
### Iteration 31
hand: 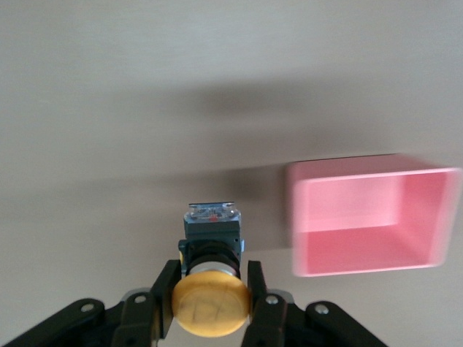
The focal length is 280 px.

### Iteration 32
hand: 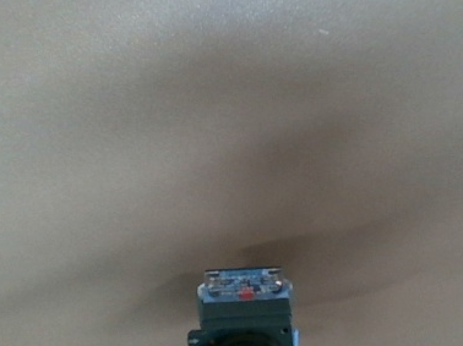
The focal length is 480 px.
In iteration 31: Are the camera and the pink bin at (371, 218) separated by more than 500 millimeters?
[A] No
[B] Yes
[A] No
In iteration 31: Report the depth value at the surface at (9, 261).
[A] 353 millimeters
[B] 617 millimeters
[A] 353 millimeters
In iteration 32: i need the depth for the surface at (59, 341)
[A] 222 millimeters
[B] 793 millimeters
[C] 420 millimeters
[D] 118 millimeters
[A] 222 millimeters
